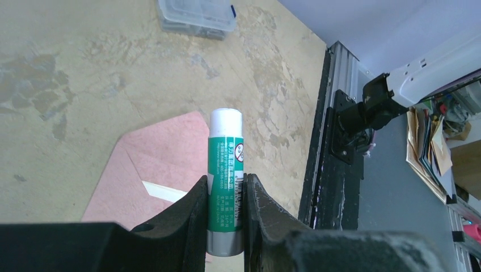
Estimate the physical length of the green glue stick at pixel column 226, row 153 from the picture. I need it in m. Approximately 0.072 m.
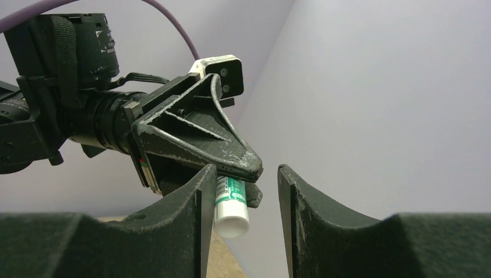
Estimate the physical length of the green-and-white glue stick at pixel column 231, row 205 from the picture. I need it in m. Approximately 0.034 m.
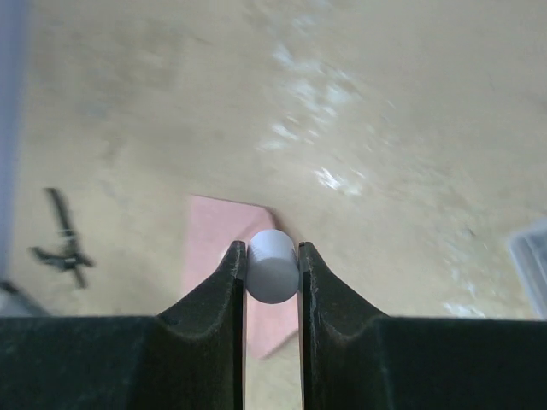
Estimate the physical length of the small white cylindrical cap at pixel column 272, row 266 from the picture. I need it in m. Approximately 0.030 m.
